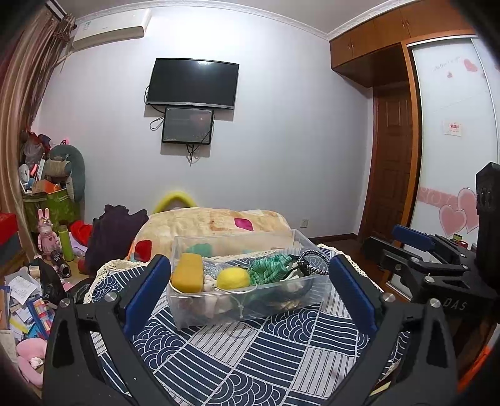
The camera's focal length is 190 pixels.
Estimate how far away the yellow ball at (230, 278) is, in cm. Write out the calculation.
Real size ≈ 4.6 cm
Endpoints: (216, 281), (249, 275)
Size in the image = √((249 − 216)² + (281 − 275)²) = 34 px
Distance from the camera = focal length × real size / size in the image = 190 × 4.6 / 34 = 25.7 cm
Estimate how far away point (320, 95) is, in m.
1.683
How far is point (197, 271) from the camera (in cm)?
22.5
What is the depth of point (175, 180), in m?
1.495
